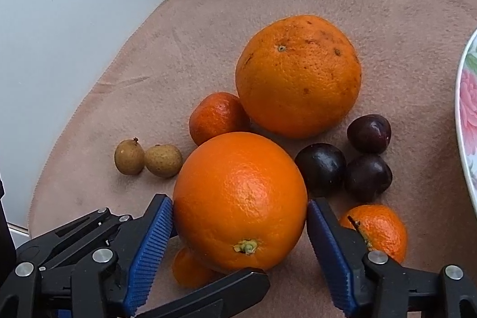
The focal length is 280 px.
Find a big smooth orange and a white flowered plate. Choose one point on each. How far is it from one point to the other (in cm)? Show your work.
Big smooth orange: at (240, 200), depth ~ 10.0 cm
White flowered plate: at (475, 117), depth ~ 9.6 cm
Gap in the image plane ~ 11.6 cm
Depth gap = 10.0 - 9.6 = 0.4 cm
Total distance = sqrt(gap in the image plane**2 + depth gap**2) = sqrt(11.6**2 + 0.4**2) = 11.6 cm
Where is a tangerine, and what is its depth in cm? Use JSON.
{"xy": [217, 117], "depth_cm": 17.1}
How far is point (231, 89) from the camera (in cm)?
21.4
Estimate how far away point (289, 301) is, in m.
0.122
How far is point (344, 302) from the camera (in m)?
0.065
